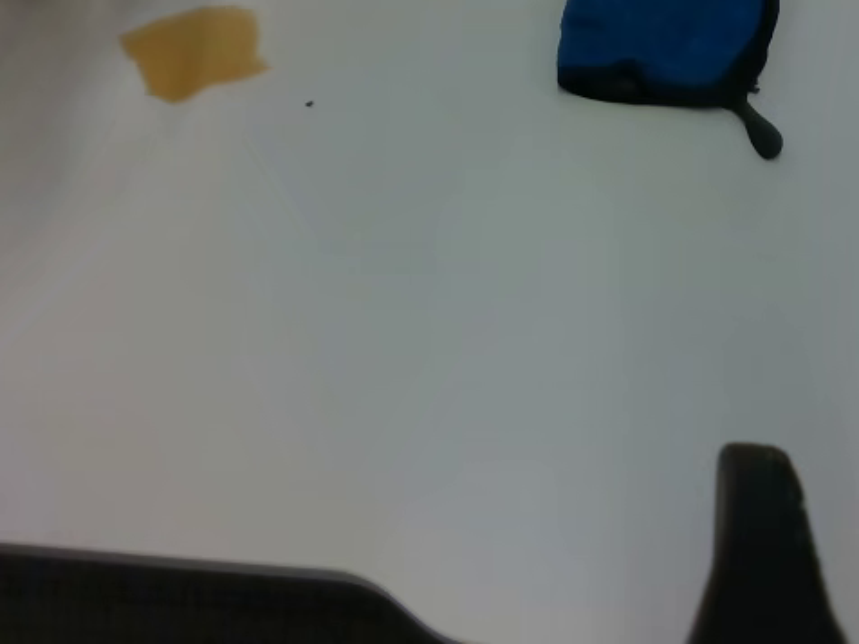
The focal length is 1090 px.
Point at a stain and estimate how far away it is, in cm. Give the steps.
Position in the image: (186, 53)
Endpoints: (140, 71), (258, 29)
Size in the image = sqrt((258 - 140)^2 + (71 - 29)^2) = 125 px
True size ≈ 6.7 cm
Depth = focal length * true size / size in the image = 1090 * 6.7 / 125 = 58.4 cm
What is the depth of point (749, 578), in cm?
9.6
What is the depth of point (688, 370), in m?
0.511
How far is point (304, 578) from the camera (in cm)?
46.3
